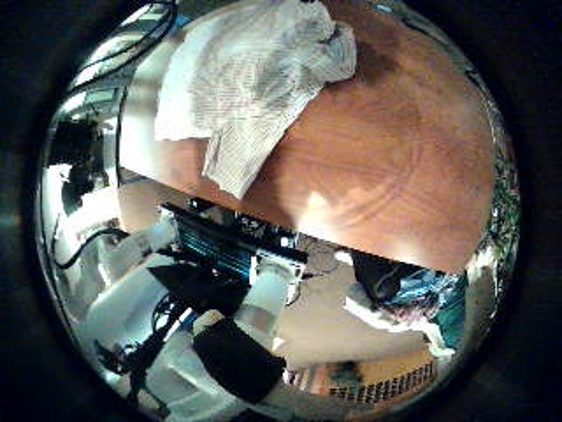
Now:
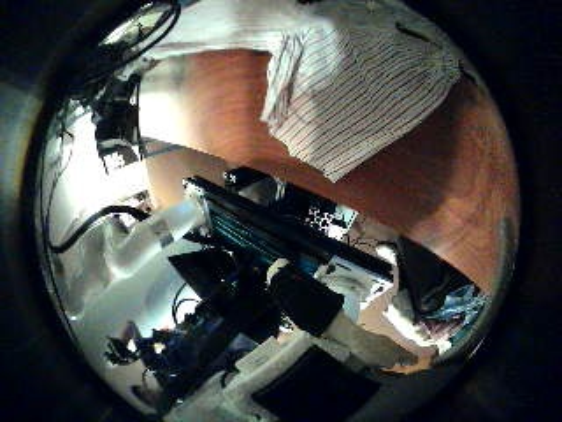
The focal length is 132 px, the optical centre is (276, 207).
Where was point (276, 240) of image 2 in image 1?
[224, 243]
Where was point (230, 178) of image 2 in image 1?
[193, 204]
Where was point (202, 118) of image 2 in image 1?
[173, 167]
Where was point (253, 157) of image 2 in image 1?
[199, 190]
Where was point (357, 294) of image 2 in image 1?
[283, 277]
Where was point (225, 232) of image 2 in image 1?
[191, 245]
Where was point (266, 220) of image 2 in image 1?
[216, 230]
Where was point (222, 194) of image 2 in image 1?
[187, 215]
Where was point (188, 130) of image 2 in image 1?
[164, 172]
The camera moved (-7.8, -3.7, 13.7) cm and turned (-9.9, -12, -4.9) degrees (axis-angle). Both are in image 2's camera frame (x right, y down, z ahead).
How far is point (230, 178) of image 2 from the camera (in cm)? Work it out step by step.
In image 1: (193, 204)
Lens distortion: too large to triangulate
Estimated depth ≈ 32.7 cm
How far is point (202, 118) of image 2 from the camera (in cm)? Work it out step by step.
In image 1: (173, 167)
Lens distortion: too large to triangulate
Estimated depth ≈ 16.0 cm
